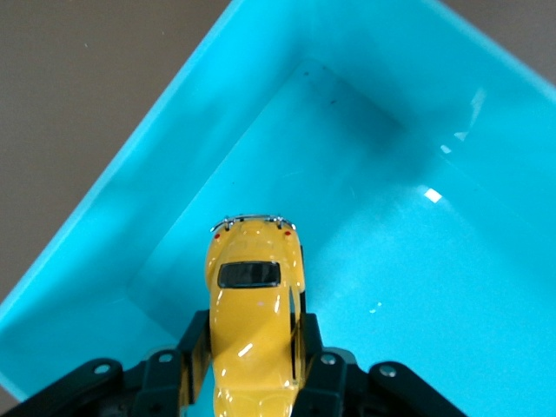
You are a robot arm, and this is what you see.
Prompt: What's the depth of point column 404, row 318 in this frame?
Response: 9 in.

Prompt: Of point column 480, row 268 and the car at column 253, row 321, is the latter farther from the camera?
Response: No.

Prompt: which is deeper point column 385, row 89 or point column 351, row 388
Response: Point column 385, row 89.

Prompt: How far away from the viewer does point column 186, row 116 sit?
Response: 6 in.

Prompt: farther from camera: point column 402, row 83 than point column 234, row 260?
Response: Yes.

